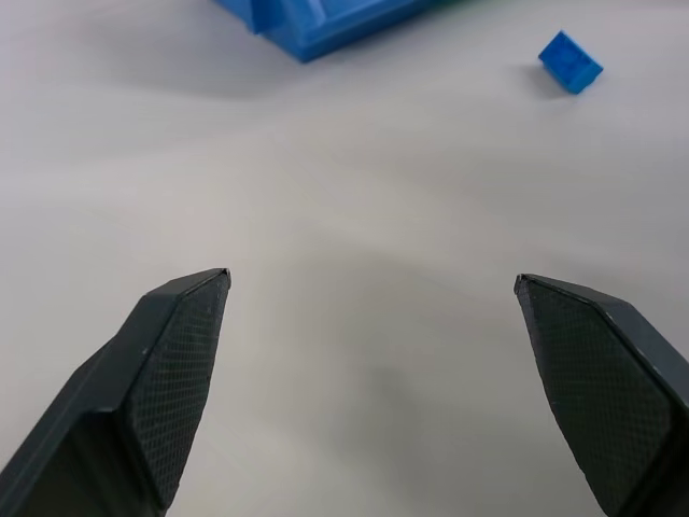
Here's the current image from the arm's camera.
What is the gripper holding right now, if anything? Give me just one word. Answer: Nothing
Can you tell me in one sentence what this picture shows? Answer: Two dark gripper fingers with textured inner surfaces reach over a pale, smooth surface, with a small blue block and part of a larger blue plastic object near the top.
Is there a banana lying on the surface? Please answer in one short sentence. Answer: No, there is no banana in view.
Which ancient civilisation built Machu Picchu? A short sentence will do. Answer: The Inca civilisation built Machu Picchu.
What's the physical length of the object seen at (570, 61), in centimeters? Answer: 3.1 cm.
